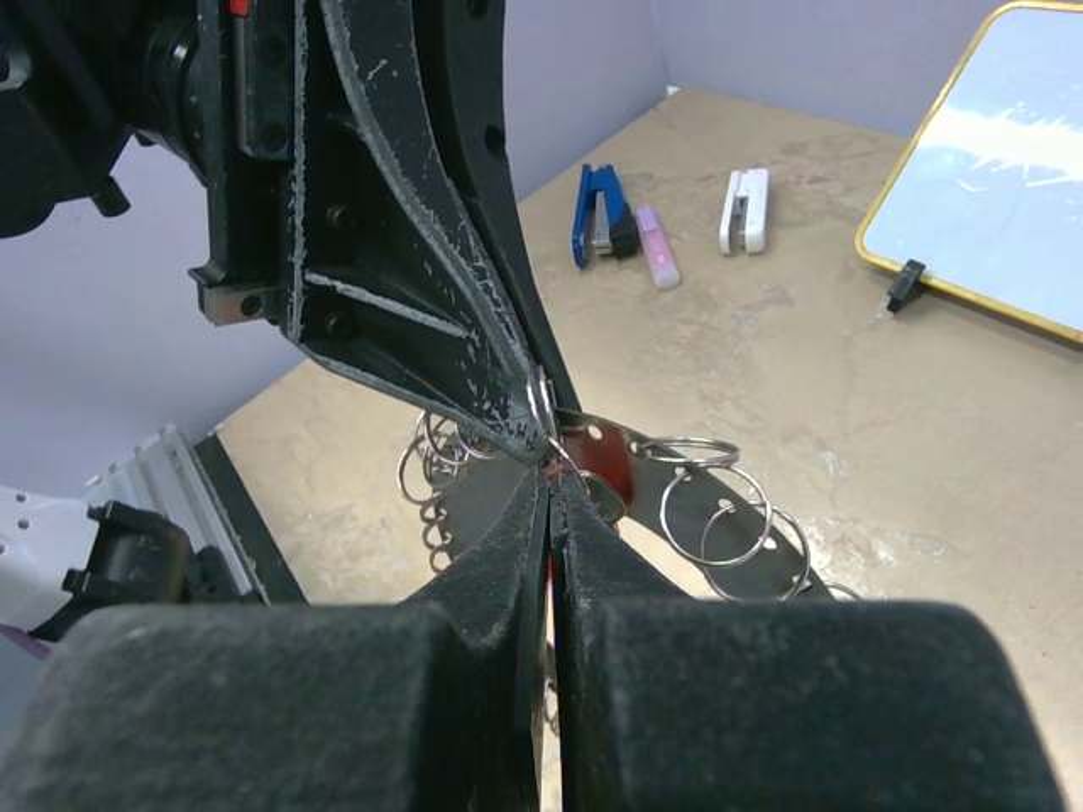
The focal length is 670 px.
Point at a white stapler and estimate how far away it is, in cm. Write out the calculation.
Location: (742, 229)
Opposite edges: (722, 209), (764, 212)
Span in the image = √((764 - 722)² + (212 - 209)²) = 42 px
True span ≈ 3.8 cm
Depth = focal length · true span / span in the image = 670 · 3.8 / 42 = 60.6 cm
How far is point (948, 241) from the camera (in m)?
0.497
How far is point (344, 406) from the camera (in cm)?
65.4
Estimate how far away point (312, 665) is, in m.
0.033
